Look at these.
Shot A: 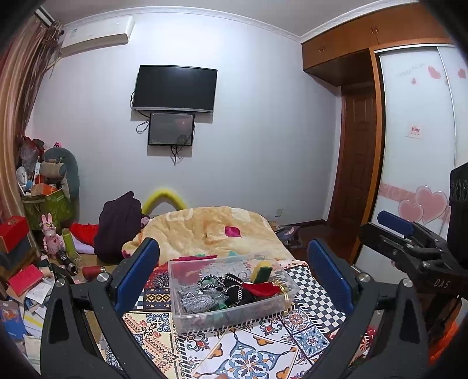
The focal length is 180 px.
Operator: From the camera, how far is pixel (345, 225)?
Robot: 2.00 meters
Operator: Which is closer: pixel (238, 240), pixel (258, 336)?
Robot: Pixel (258, 336)
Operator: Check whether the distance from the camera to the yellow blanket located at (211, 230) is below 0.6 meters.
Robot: No
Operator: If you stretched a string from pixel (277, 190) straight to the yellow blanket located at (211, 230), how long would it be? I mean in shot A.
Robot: 1.28 meters
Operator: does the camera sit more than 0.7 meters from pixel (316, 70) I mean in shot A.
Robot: Yes
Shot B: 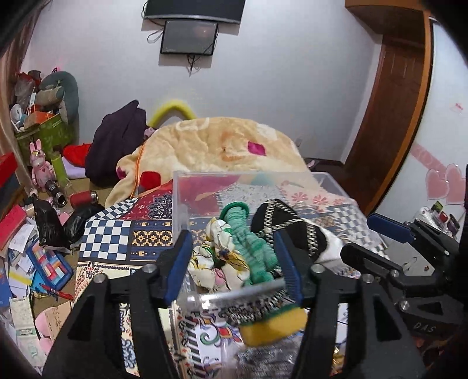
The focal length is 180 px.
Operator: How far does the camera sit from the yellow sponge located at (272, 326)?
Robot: 0.13 meters
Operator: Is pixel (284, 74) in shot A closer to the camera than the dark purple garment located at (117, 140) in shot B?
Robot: No
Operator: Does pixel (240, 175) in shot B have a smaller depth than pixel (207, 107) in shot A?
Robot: Yes
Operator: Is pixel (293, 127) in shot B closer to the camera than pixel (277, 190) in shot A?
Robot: Yes
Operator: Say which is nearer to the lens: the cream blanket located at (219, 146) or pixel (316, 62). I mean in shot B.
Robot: The cream blanket located at (219, 146)
